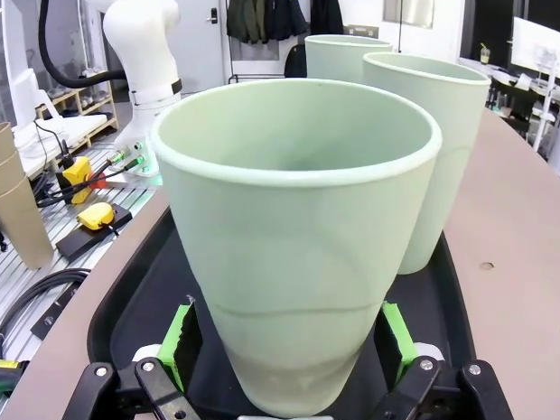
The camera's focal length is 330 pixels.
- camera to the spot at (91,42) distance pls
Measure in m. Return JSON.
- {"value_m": 2.837}
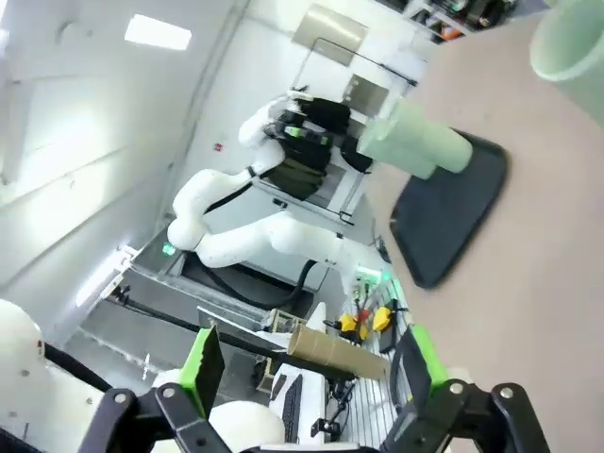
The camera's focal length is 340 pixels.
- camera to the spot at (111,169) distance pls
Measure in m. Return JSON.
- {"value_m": 2.659}
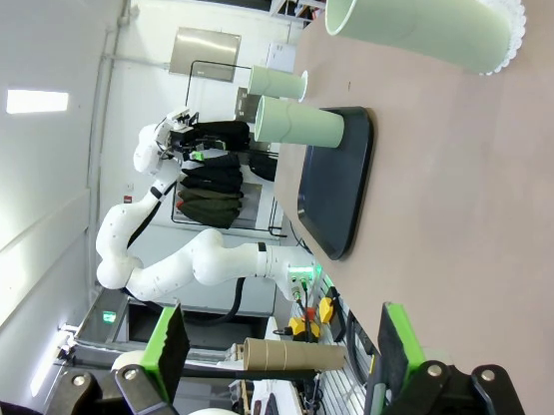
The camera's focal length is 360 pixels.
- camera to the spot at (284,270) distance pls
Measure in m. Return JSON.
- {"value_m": 1.117}
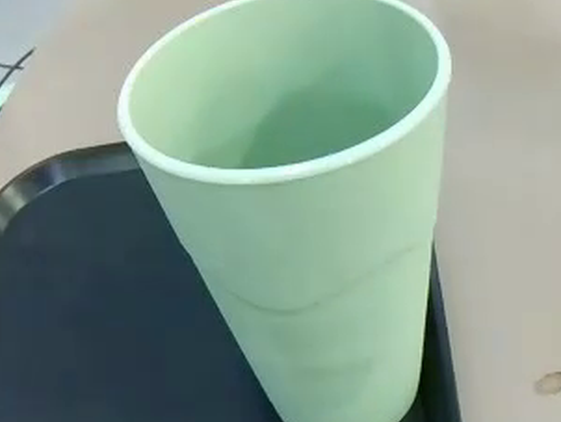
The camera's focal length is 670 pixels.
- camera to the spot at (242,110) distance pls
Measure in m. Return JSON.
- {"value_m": 0.221}
